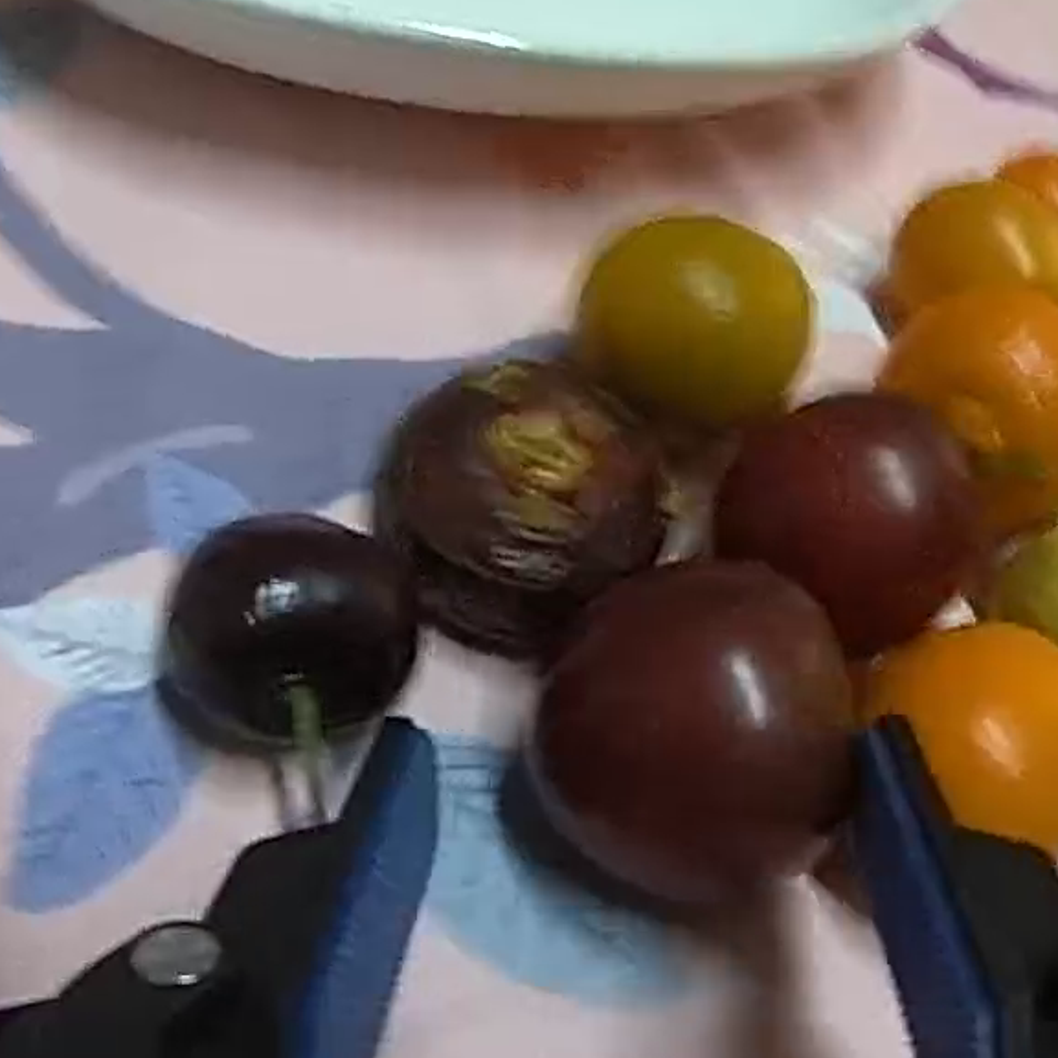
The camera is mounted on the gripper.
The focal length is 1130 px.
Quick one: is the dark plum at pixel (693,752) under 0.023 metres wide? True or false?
false
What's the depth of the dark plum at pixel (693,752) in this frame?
About 11.2 centimetres from the camera.
